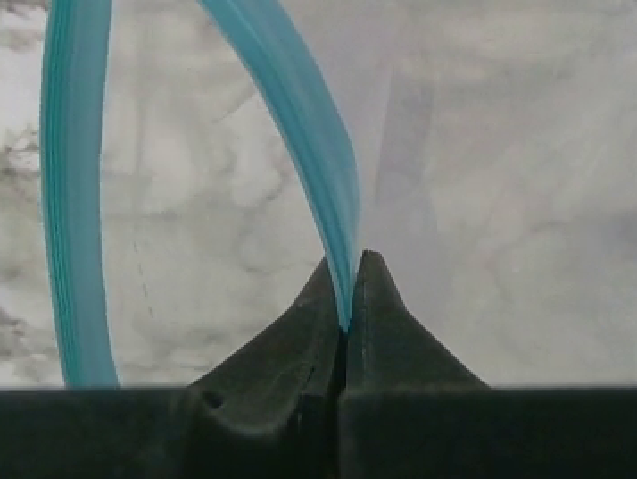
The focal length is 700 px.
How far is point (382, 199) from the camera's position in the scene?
374 millimetres

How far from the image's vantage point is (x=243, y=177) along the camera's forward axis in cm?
41.0

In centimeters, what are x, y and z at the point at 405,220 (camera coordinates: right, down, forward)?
(4.7, -1.0, 37.2)

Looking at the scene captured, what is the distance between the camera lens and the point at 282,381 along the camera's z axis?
83 millimetres

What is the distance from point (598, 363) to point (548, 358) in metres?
0.025

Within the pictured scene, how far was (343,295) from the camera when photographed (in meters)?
0.115

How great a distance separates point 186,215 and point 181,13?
0.119 m

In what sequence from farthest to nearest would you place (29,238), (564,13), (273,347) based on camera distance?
1. (29,238)
2. (564,13)
3. (273,347)

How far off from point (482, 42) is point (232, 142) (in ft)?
0.509

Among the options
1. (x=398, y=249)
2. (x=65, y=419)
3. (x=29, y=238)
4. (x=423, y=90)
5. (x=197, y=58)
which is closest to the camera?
(x=65, y=419)

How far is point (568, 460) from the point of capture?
1.25 inches

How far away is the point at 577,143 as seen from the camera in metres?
0.327

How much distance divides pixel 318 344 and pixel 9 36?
17.54 inches

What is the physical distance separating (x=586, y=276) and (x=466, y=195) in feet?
0.234

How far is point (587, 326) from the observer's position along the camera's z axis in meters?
0.343

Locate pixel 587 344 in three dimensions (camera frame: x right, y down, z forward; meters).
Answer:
(0.135, 0.052, 0.345)

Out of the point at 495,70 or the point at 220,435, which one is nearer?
the point at 220,435

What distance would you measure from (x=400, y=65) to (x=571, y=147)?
96 mm

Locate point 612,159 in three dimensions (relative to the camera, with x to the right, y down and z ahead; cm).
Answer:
(14.1, -3.8, 32.2)

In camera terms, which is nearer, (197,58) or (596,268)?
(596,268)

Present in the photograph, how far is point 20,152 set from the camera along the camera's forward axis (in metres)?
0.480

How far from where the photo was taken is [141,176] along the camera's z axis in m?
0.441

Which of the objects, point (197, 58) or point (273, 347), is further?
point (197, 58)
